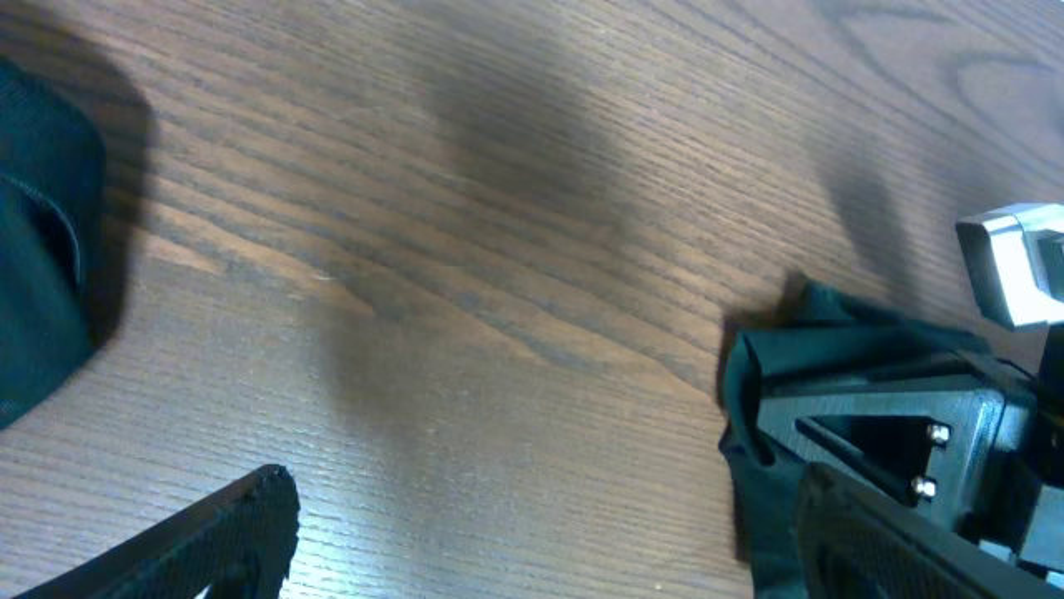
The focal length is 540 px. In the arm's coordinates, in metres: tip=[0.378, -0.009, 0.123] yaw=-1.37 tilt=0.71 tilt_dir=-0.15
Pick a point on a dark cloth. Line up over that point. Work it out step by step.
Dark cloth: at (50, 138)
Where the gripper would land: (440, 446)
Gap right in the image ≈ -0.126 m
Gap up in the image ≈ 0.093 m
Image right, in the arm's axes = (cos(yaw), sin(yaw)) = (cos(-1.37), sin(-1.37)) = (0.199, -0.980)
Image up, in the arm's axes = (-sin(yaw), cos(yaw)) = (0.980, 0.199)
Move = gap right * image right + gap up * image up = -0.126 * (0.199, -0.980) + 0.093 * (0.980, 0.199) = (0.066, 0.142) m
New position = tip + move = (0.378, -0.009) + (0.066, 0.142) = (0.444, 0.133) m
Length of the move = sqrt(0.066^2 + 0.142^2) = 0.157 m
Already lined up (within 0.02 m)? 0.157 >= 0.02, so no
